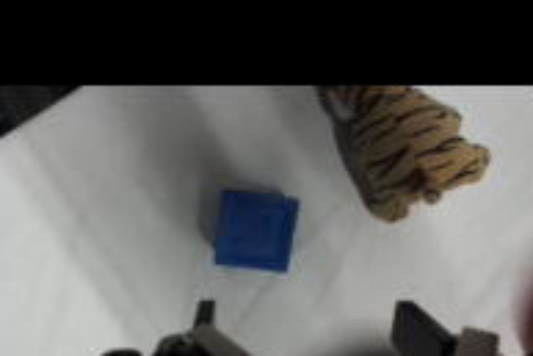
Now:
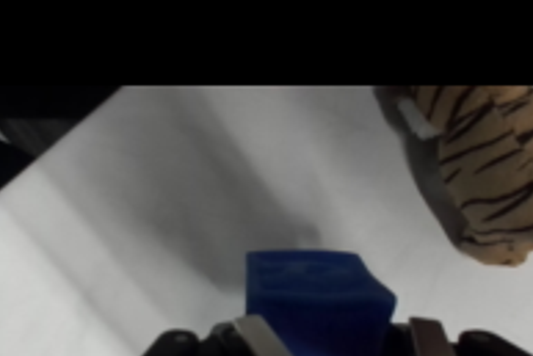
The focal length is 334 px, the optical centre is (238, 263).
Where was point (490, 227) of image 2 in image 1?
[381, 184]
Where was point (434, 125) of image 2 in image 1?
[348, 109]
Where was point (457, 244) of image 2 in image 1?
[368, 206]
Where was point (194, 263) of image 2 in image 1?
[169, 202]
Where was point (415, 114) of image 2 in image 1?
[337, 101]
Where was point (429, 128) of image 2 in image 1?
[345, 111]
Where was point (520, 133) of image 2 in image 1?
[397, 116]
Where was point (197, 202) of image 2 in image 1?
[175, 154]
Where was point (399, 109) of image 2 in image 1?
[328, 98]
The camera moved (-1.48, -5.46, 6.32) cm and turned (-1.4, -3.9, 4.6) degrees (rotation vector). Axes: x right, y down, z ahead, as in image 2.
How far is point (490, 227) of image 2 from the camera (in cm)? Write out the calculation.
In image 1: (381, 184)
Lens distortion: small
With the camera's turn undone = (381, 184) rotated by (1.4, 3.9, -4.6) degrees = (402, 160)
Parallax in x = 402 - 490 = -88 px
Pixels from centre = 402 - 238 = 164 px
Depth = (focal length * move right - pixels from centre * move ahead) / parallax = (334 * (-1.48) - 164 * 6.32) / (-88) = (-494.32 - 1036.48) / (-88) = -1530.8 / (-88) = 17.4 cm
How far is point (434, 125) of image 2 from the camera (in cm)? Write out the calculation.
In image 1: (348, 109)
Lens distortion: small
With the camera's turn undone = (348, 109) rotated by (1.4, 3.9, -4.6) degrees = (362, 85)
Parallax in x = 362 - 434 = -72 px
Pixels from centre = 362 - 238 = 124 px
Depth = (focal length * move right - pixels from centre * move ahead) / parallax = (334 * (-1.48) - 124 * 6.32) / (-72) = (-494.32 - 783.68) / (-72) = -1278 / (-72) = 17.8 cm
